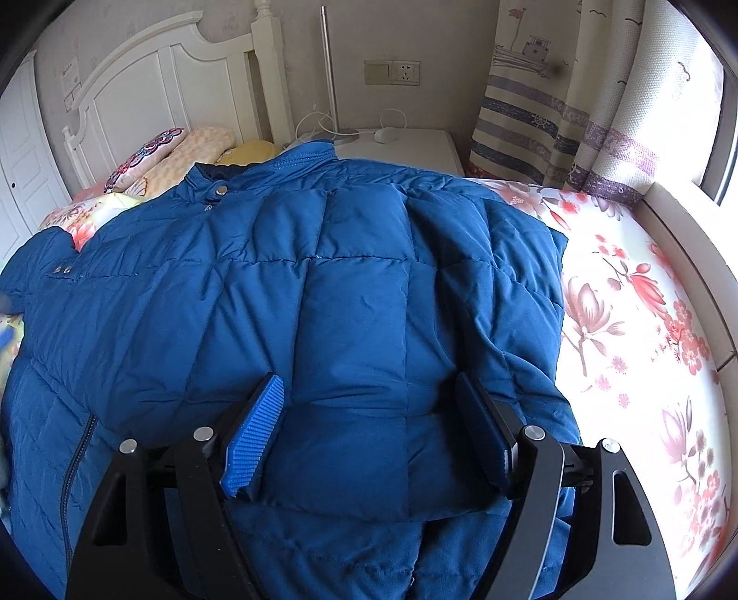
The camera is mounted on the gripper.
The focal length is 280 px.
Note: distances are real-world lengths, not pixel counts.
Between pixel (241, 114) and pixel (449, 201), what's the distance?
0.971 m
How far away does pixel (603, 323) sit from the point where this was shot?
0.145 m
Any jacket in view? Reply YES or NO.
YES
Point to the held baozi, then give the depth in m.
not visible
